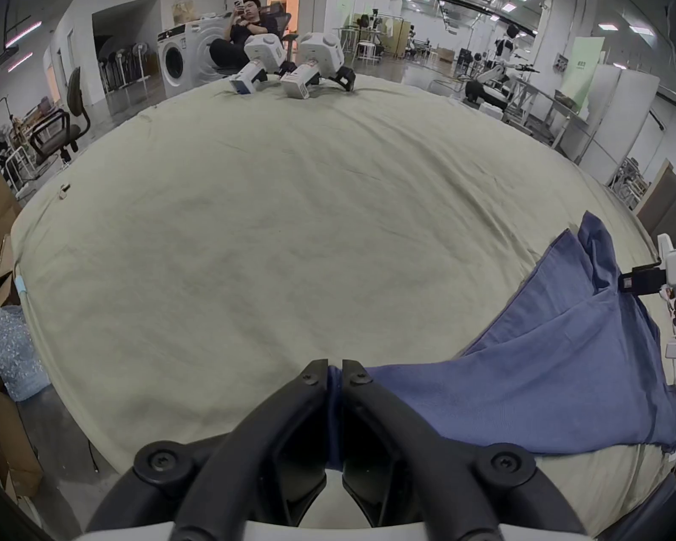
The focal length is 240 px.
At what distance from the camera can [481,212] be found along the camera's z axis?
0.280 metres

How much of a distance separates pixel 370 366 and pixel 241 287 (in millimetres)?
118

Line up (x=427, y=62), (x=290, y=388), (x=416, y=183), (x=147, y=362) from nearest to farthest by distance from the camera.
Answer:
1. (x=290, y=388)
2. (x=147, y=362)
3. (x=416, y=183)
4. (x=427, y=62)

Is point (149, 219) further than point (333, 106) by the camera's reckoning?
No

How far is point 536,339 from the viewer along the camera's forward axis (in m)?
0.171

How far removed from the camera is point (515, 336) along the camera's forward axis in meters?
0.182

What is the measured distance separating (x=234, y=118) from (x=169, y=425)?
0.503 metres

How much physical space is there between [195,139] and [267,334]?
1.247ft

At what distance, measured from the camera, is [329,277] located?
201mm

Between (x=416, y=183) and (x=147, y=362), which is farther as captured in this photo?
(x=416, y=183)

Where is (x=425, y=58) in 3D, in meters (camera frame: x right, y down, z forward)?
(2.235, -5.295, 4.193)

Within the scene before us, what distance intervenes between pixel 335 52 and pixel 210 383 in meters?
0.708

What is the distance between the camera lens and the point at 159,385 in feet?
0.437

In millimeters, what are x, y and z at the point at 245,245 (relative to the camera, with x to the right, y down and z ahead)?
(-86, -23, 212)

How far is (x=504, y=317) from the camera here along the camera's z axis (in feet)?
0.629

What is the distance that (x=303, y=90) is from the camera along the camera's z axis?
47.1 cm

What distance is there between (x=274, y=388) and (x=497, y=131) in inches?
33.26

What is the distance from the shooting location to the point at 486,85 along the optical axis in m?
2.447

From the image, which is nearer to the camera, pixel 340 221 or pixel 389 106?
pixel 340 221

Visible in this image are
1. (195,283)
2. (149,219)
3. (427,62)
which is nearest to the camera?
(195,283)

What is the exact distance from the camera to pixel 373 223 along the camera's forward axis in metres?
0.243

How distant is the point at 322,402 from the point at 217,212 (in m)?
0.226

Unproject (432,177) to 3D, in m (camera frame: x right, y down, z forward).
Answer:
(0.136, -0.133, 0.313)
